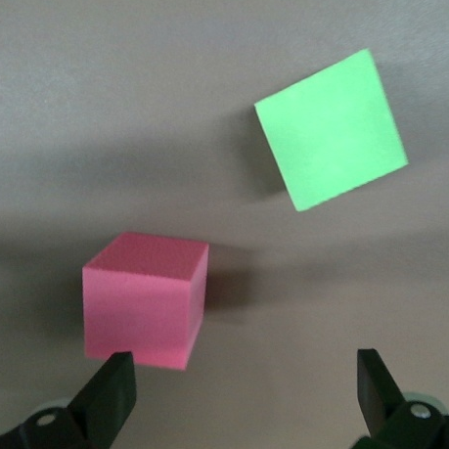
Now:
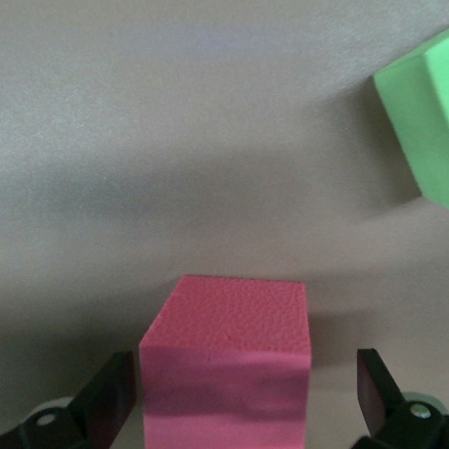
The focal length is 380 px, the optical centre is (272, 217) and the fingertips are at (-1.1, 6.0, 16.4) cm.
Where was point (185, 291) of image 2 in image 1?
[122, 241]
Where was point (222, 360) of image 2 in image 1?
[134, 281]
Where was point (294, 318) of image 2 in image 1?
[190, 261]
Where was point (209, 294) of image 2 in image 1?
[138, 244]
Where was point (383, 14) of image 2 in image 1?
[267, 63]
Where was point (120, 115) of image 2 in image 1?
[83, 116]
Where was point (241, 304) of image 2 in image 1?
[157, 251]
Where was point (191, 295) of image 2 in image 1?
[125, 244]
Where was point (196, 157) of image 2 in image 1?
[135, 148]
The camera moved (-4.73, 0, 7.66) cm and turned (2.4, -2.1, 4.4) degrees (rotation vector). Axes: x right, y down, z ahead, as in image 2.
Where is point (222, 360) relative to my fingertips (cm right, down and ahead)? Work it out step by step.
In image 1: (134, 281)
Lens distortion: small
Without the rotation = (134, 281) rotated by (-2.4, 2.1, -4.4) degrees = (154, 306)
Disparity in x = 154 - 222 = -68 px
Pixels from centre = 154 - 272 = -118 px
Depth = (focal length · move right - pixels from centre · move ahead) / disparity = (380 · (-4.73) - (-118) · 7.66) / (-68) = (-1797.4 - (-903.88)) / (-68) = -893.52 / (-68) = 13.1 cm
Right of the camera = (x - centre x) · depth / focal length = (222 - 272) · 13.1 / 380 = -1.7 cm
Down from the camera = (y - centre y) · depth / focal length = (360 - 217) · 13.1 / 380 = 4.9 cm
From the fingertips = (right, down, depth) - fingertips = (-1.7, 4.9, 13.1) - (-1.1, 6.0, 16.4) = (-0.6, -1.1, -3.3) cm
Between the fingers? maybe
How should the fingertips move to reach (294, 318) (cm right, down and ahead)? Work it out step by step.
In image 1: (190, 261)
Lens distortion: small
Without the rotation = (190, 261) rotated by (-2.4, 2.1, -4.4) degrees = (208, 282)
Disparity in x = 208 - 294 = -86 px
Pixels from centre = 208 - 272 = -64 px
Depth = (focal length · move right - pixels from centre · move ahead) / disparity = (380 · (-4.73) - (-64) · 7.66) / (-86) = (-1797.4 - (-490.24)) / (-86) = -1307.16 / (-86) = 15.2 cm
Right of the camera = (x - centre x) · depth / focal length = (294 - 272) · 15.2 / 380 = 0.9 cm
Down from the camera = (y - centre y) · depth / focal length = (318 - 217) · 15.2 / 380 = 4.0 cm
From the fingertips = (right, down, depth) - fingertips = (0.9, 4.0, 15.2) - (-1.1, 6.0, 16.4) = (2.0, -2.0, -1.2) cm
Between the fingers? no
